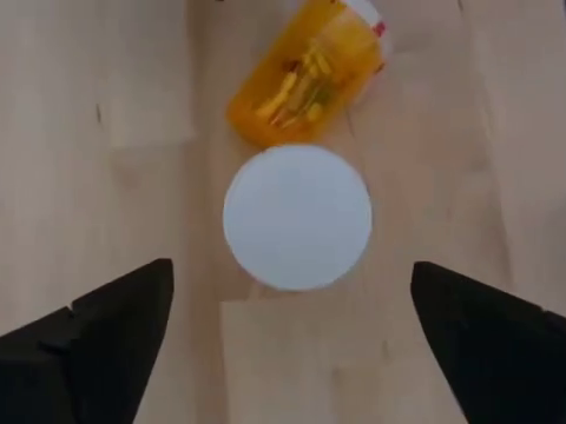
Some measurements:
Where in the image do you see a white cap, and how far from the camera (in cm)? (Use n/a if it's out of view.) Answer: column 296, row 217, 11.5 centimeters
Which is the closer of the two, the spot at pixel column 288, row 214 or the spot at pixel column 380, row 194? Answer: the spot at pixel column 288, row 214
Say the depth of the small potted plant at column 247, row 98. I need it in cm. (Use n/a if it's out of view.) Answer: n/a
